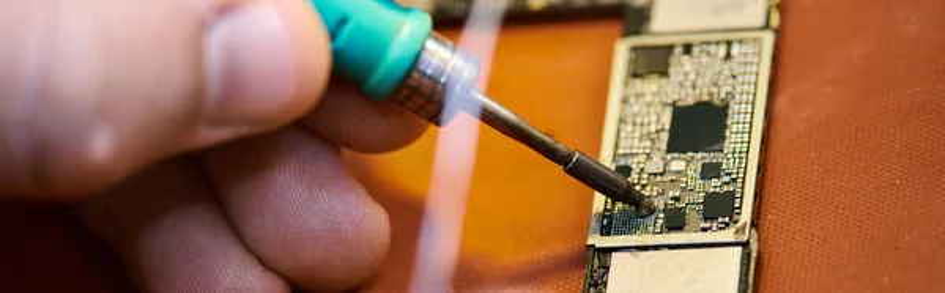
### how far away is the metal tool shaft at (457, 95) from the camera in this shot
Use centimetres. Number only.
22.2

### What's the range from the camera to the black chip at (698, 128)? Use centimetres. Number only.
24.1

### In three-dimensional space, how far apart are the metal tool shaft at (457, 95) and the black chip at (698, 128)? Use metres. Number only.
0.038

